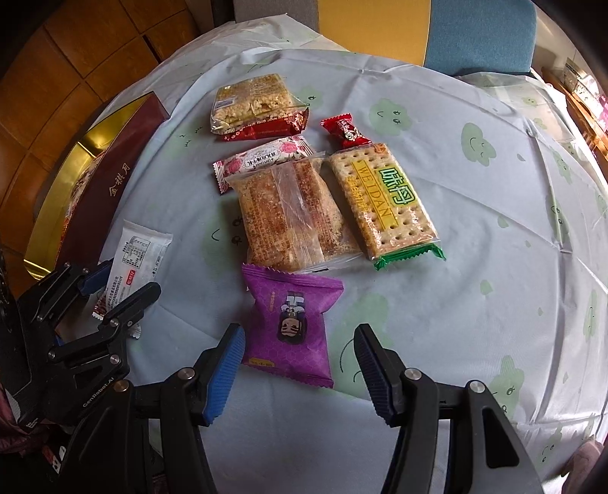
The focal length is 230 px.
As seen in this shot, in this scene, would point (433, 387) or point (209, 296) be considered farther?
point (209, 296)

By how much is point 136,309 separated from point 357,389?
0.520ft

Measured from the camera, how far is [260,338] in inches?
4.64

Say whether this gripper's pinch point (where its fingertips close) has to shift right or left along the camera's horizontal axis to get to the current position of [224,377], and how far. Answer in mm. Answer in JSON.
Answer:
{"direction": "left", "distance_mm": 28}

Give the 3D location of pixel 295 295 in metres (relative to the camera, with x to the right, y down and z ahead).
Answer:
(-0.002, 0.015, 0.116)

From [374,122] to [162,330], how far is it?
0.255 meters

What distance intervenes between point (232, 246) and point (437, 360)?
159 mm

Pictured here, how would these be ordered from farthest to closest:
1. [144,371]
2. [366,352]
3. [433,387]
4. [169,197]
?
[169,197], [144,371], [366,352], [433,387]

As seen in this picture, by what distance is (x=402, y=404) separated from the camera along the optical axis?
60mm

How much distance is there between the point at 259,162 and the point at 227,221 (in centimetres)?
5.3

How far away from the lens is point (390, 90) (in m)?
0.196

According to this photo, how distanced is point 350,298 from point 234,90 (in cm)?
23.4

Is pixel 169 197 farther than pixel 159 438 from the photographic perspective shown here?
Yes

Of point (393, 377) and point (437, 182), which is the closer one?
point (393, 377)

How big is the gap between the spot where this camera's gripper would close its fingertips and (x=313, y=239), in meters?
0.054

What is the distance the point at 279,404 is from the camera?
0.125 m

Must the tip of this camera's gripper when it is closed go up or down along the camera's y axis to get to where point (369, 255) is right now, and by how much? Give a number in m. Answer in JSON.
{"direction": "up", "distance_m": 0.042}

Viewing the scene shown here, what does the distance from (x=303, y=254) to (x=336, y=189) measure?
0.054 metres

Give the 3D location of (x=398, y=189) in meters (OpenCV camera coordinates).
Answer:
(0.066, -0.051, 0.140)

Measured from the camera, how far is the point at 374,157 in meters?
0.152

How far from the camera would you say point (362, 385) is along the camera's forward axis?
12.2cm

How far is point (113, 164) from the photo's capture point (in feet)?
0.576

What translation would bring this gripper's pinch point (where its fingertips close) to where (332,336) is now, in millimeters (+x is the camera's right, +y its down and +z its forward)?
(19, 6, 6)

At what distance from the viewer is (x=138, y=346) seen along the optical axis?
0.149 metres

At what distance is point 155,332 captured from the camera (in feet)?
0.493

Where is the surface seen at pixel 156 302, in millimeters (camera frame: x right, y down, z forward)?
(-112, 29, 158)

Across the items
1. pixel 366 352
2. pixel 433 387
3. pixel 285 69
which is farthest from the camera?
pixel 285 69
